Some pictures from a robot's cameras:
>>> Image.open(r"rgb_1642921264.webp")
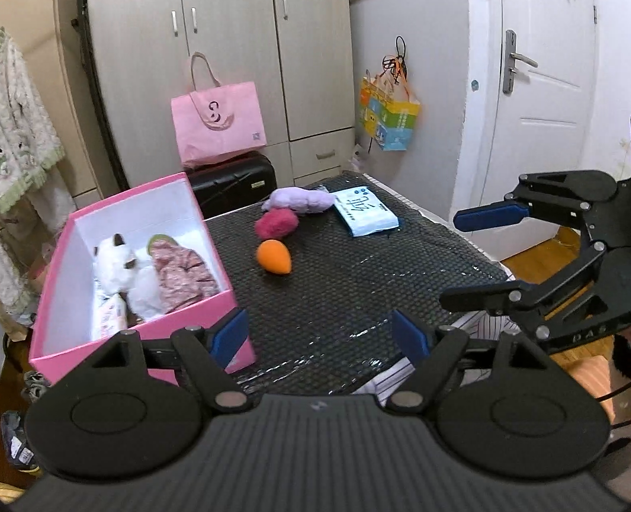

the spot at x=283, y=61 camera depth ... 99.9 centimeters
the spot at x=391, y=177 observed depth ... 122.2 centimeters
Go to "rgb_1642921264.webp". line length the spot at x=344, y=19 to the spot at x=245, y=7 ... 43.2 centimeters
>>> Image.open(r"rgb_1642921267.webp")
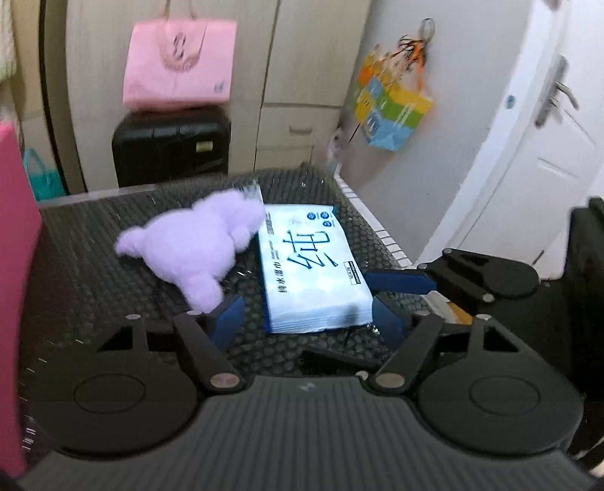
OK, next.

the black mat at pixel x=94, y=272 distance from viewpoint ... 17.6 centimeters
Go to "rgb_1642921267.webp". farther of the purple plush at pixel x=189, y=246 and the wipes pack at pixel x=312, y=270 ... The wipes pack
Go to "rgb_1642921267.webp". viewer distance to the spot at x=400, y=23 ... 68.9 centimeters
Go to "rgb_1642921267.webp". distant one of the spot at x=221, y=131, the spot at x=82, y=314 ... The spot at x=221, y=131
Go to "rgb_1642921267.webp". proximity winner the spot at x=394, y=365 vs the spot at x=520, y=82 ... The spot at x=394, y=365
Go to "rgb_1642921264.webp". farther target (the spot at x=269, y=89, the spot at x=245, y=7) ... The spot at x=269, y=89
